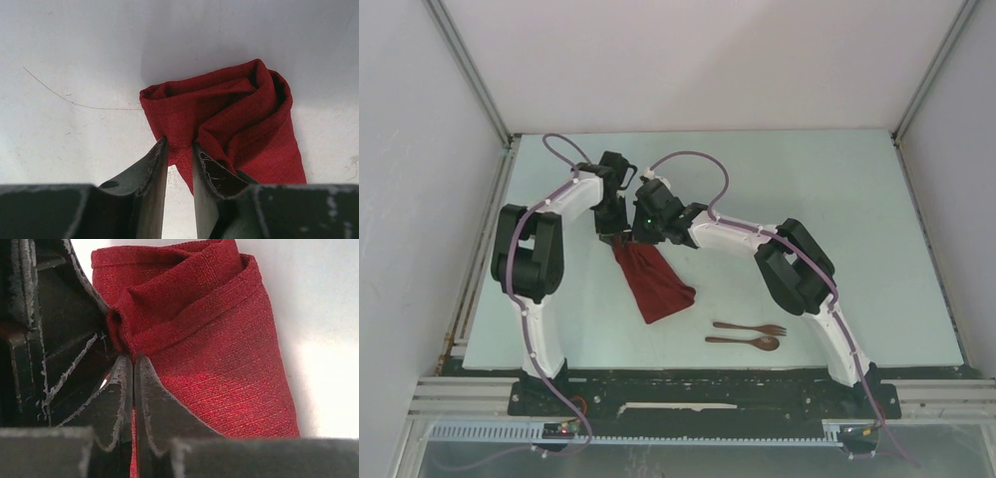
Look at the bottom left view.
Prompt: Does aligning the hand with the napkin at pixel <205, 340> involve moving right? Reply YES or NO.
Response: YES

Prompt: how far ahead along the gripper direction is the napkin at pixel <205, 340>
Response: approx. 0.6 cm

